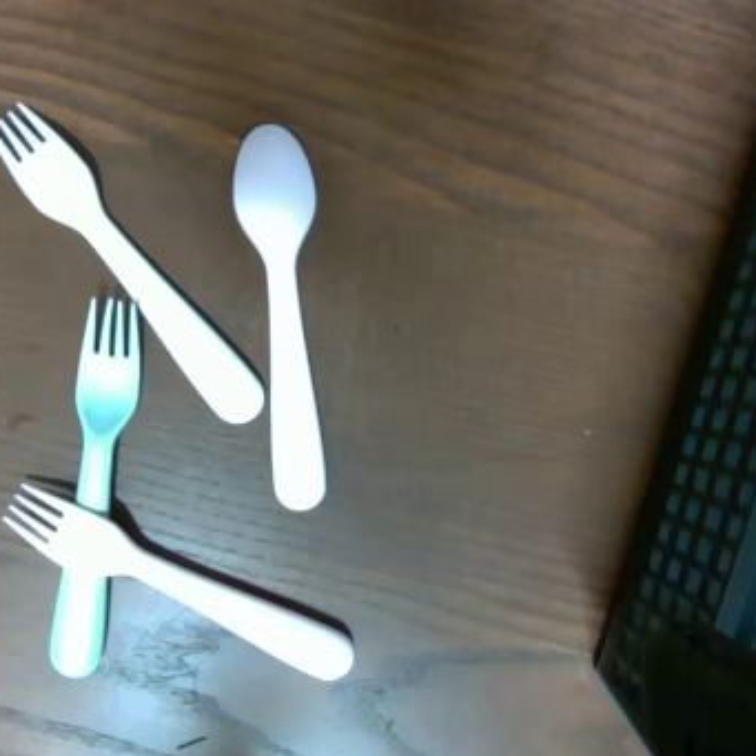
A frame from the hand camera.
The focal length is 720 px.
With the gripper at the image centre, which of its sides is more likely to bump the white handle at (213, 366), right or left?
=> left
Pushing it away from the image centre, which direction does the white handle go: right or left?
=> left
